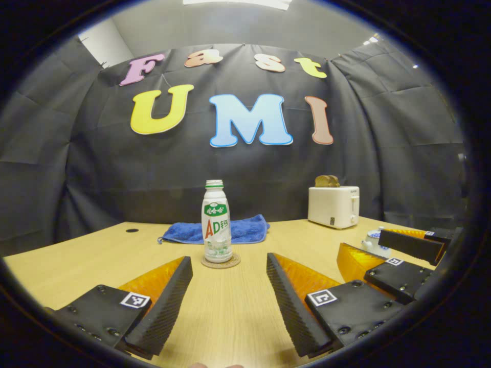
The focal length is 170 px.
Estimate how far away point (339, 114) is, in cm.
73.3
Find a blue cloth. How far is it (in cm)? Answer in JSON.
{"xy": [239, 230], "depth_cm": 53.8}
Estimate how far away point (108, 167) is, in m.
0.683
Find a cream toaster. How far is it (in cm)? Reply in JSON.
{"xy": [334, 205], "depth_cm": 52.6}
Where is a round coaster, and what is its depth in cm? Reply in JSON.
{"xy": [224, 265], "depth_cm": 33.6}
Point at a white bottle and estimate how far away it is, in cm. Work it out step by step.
Pixel: (217, 222)
Endpoints: (201, 223), (230, 222)
Apparent size = sqrt((230 - 201)**2 + (223 - 222)**2) = 29 px
Actual size ~ 6.1 cm
Depth = focal length * actual size / apparent size = 170 * 6.1 / 29 = 35.8 cm
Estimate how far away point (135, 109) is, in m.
0.660
